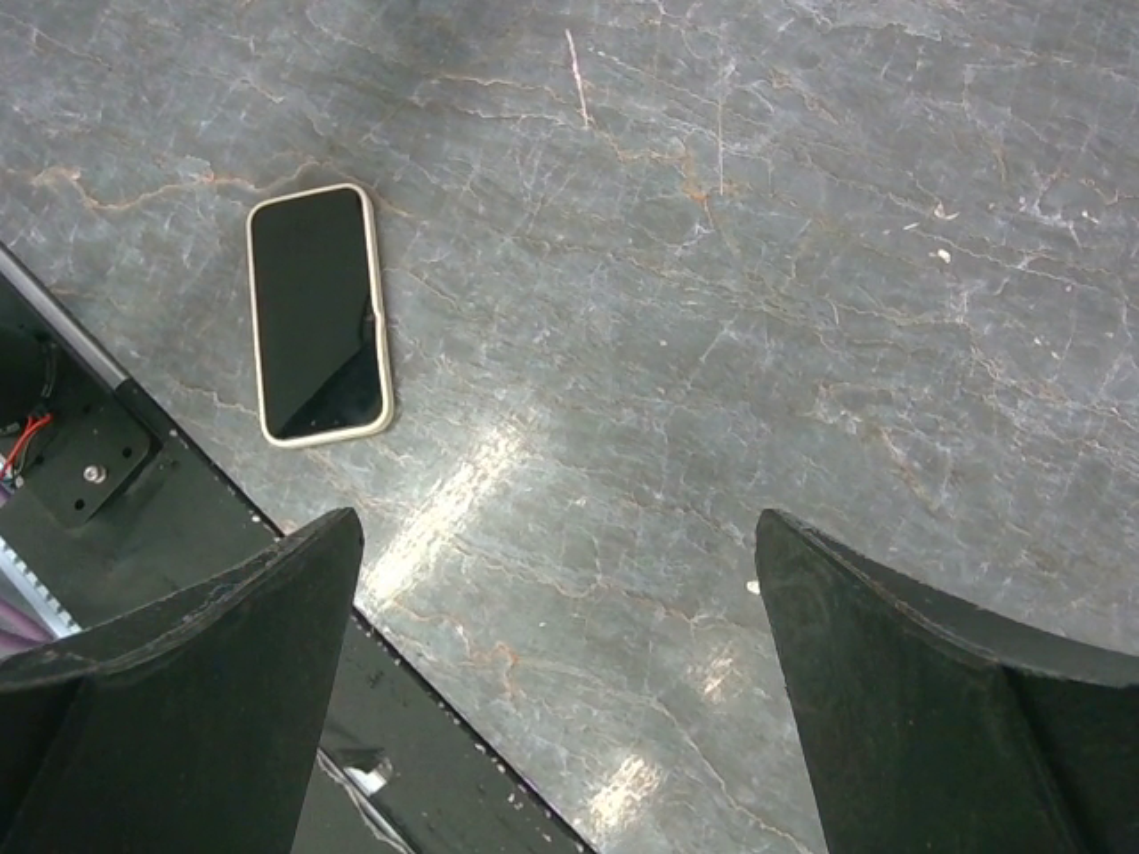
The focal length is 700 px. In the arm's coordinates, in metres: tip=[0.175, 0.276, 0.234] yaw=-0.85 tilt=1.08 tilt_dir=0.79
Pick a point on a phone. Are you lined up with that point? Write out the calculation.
Phone: pixel (314, 267)
Where the gripper would land, going straight down: (620, 555)
Offset right in the picture: about -0.172 m
Offset up in the picture: about 0.165 m
Picture right, in the arm's axes = (cos(yaw), sin(yaw)) = (cos(-0.85), sin(-0.85)) = (0.660, -0.751)
Picture up, in the arm's axes = (-sin(yaw), cos(yaw)) = (0.751, 0.660)
Move = offset right * picture right + offset up * picture up = -0.172 * (0.660, -0.751) + 0.165 * (0.751, 0.660) = (0.010, 0.238) m
Goal = tip + move = (0.175, 0.276) + (0.010, 0.238) = (0.185, 0.514) m
Distance to move = sqrt(0.010^2 + 0.238^2) = 0.238 m
Lined up (within 0.02 m)? 0.238 >= 0.02, so no
